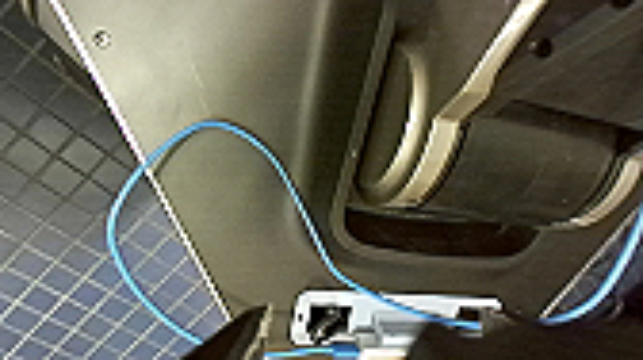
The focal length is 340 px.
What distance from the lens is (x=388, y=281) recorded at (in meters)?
0.328

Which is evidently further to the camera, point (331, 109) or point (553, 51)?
point (331, 109)

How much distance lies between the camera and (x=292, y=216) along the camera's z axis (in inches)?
11.24

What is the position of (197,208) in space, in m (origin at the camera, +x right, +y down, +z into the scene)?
(-0.092, 0.015, 0.265)

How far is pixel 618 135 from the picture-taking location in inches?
9.01

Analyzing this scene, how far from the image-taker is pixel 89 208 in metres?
0.565

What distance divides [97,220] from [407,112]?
571 millimetres

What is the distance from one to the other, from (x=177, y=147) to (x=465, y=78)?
0.193 meters

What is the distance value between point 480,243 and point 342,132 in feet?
0.613

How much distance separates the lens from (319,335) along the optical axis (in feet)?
1.007

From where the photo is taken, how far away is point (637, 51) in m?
0.151

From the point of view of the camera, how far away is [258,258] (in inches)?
11.39

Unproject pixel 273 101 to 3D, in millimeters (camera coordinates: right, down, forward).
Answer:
(-32, -66, 260)

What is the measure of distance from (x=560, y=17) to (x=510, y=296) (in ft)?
1.055

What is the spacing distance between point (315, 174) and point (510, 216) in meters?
0.148

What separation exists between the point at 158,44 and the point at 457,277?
1.100ft

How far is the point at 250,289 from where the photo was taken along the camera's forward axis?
0.971 ft

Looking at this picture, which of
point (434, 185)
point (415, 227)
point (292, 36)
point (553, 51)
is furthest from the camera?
point (415, 227)

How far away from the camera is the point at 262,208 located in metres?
0.277

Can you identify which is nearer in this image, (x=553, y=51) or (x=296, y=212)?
(x=553, y=51)

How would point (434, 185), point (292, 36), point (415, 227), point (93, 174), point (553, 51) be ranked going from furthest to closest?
point (93, 174) > point (415, 227) > point (292, 36) > point (434, 185) > point (553, 51)

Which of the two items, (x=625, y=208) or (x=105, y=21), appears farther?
(x=625, y=208)

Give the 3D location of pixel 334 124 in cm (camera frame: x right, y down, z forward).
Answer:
(1.4, -4.8, 25.8)
